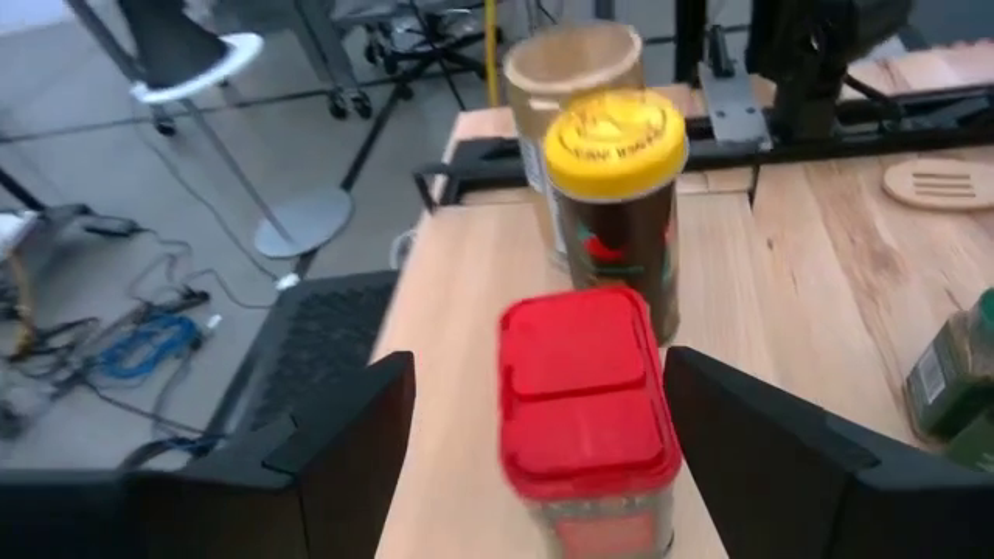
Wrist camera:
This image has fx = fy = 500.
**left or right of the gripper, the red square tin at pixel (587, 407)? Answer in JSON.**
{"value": "right"}

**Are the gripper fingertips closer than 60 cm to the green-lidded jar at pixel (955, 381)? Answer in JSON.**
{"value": true}

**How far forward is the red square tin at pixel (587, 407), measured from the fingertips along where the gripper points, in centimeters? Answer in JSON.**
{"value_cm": 2.2}

